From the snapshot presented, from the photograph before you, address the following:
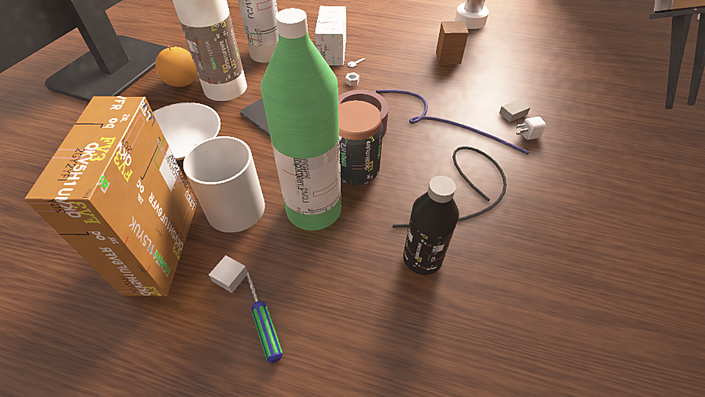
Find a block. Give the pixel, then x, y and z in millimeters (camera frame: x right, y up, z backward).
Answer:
(228, 273), at (-168, -102, -541)

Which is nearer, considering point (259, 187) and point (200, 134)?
point (259, 187)

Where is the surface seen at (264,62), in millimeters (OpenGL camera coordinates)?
(-196, 304, -893)

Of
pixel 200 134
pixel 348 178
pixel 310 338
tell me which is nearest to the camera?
pixel 310 338

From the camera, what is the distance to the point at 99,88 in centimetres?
81.5

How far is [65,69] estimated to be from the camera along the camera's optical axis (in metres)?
0.856

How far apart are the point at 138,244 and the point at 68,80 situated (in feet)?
1.913

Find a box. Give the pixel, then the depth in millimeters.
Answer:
(331, 34), 830 millimeters

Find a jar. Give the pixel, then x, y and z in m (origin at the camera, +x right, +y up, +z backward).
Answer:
(359,142), at (0.011, 0.083, -0.589)

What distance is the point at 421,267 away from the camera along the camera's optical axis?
0.548 m

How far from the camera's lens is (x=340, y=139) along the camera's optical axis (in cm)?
59.4

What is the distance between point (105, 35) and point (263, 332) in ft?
2.304

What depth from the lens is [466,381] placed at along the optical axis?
474mm

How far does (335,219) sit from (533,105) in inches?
19.07

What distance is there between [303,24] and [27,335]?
20.24 inches

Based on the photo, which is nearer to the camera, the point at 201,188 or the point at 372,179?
the point at 201,188

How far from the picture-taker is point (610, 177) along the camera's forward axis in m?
0.680

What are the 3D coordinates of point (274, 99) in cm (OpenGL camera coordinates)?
(-8.5, 10.7, -43.2)

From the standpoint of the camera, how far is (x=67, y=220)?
1.329 ft

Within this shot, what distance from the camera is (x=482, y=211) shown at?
0.627 m
